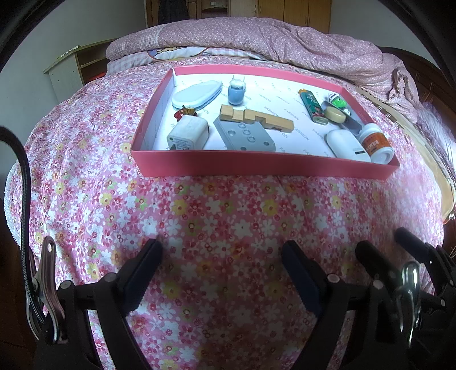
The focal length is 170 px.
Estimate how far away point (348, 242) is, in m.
0.115
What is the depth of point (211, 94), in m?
0.180
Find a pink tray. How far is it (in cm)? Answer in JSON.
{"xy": [256, 168], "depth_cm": 13.2}
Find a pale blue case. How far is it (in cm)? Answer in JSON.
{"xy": [197, 93], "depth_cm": 17.8}
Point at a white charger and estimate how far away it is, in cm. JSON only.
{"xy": [187, 136], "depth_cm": 12.6}
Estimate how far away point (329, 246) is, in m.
0.114
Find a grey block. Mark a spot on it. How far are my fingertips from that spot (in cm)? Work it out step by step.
Where the fingertips would meet: at (220, 240), depth ≈ 13.1 cm
Grey block: at (245, 136), depth ≈ 15.4 cm
Ahead = object depth − fingertip depth = 15.4 − 13.1 = 2.3 cm
Right of the fingertips ≈ 2.3 cm
Down from the fingertips ≈ -8.8 cm
Straight-line distance = √(ahead² + right² + down²) = √(2.3² + 2.3² + (-8.8)²) = 9.4 cm
